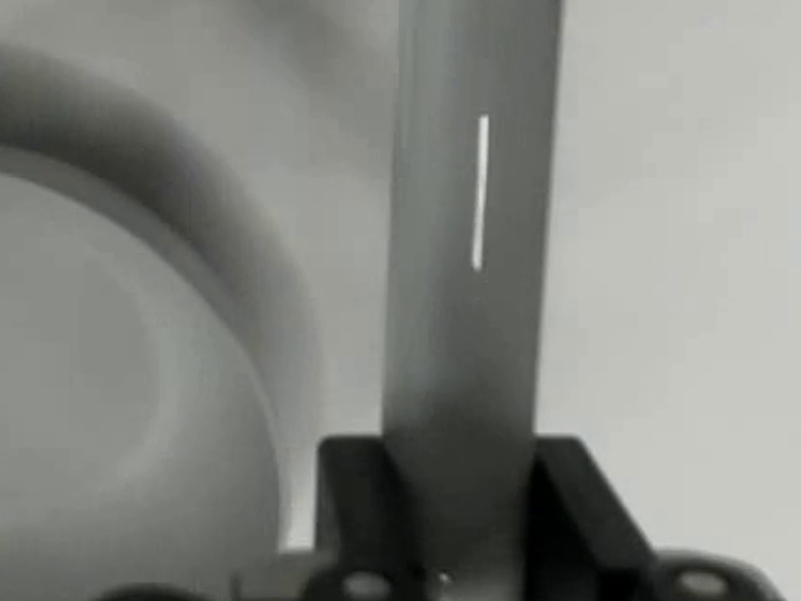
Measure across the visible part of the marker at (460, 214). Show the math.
Real size ~ 1.8 cm
Opposite edges: (392, 210), (547, 221)
Size in the image = sqrt((547 - 392)**2 + (221 - 210)**2) = 155 px
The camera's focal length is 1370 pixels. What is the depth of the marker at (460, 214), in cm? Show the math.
Depth = focal length * real size / size in the image = 1370 * 1.8 / 155 = 15.9 cm
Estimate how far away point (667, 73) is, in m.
0.34
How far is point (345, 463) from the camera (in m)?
0.16
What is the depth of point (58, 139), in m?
0.36
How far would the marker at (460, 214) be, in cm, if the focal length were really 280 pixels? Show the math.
Depth = focal length * real size / size in the image = 280 * 1.8 / 155 = 3.3 cm
